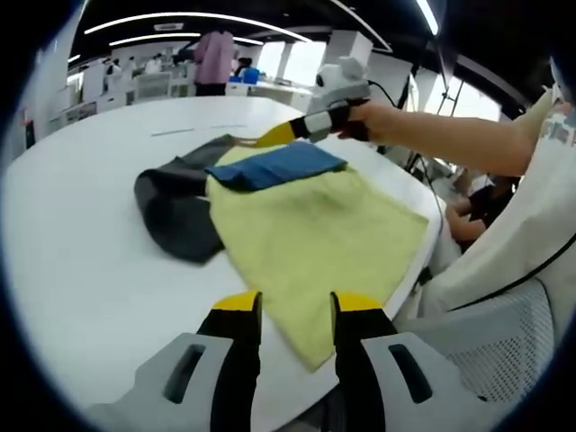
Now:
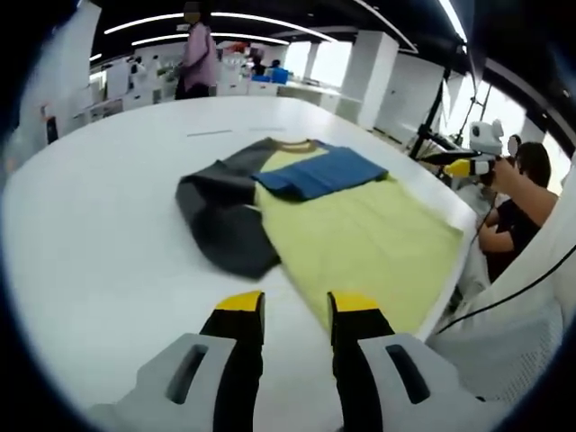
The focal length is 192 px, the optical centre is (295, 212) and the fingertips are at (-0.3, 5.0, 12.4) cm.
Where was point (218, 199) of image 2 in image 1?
[172, 191]
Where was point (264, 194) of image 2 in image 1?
[215, 186]
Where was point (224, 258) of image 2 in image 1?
[172, 245]
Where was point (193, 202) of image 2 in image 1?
[148, 192]
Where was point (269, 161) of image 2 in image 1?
[225, 156]
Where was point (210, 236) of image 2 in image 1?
[161, 225]
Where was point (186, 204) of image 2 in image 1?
[142, 196]
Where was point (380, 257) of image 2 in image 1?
[334, 244]
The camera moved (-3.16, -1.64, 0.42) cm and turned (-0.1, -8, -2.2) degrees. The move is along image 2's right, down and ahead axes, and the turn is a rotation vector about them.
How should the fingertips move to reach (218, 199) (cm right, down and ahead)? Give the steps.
Match in image 1: (172, 191)
Lens distortion: too large to triangulate
Depth by eye ≈ 22.4 cm
Right of the camera ≈ -9.6 cm
Down from the camera ≈ -1.6 cm
From the fingertips = (right, down, depth) - fingertips = (-9.6, -1.6, 22.4) - (-0.3, 5.0, 12.4) = (-9.3, -6.6, 10.0) cm
Between the fingers? no
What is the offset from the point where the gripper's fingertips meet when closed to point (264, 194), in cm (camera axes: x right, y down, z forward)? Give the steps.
Match in image 1: (215, 186)
Lens distortion: too large to triangulate
Depth by eye ≈ 25.2 cm
Right of the camera = (x - centre x) × depth / focal length = (264 - 295) × 25.2 / 192 = -4.1 cm
Down from the camera = (y - centre y) × depth / focal length = (194 - 212) × 25.2 / 192 = -2.4 cm
From the fingertips = (right, down, depth) - fingertips = (-4.1, -2.4, 25.2) - (-0.3, 5.0, 12.4) = (-3.8, -7.4, 12.8) cm
Between the fingers? no
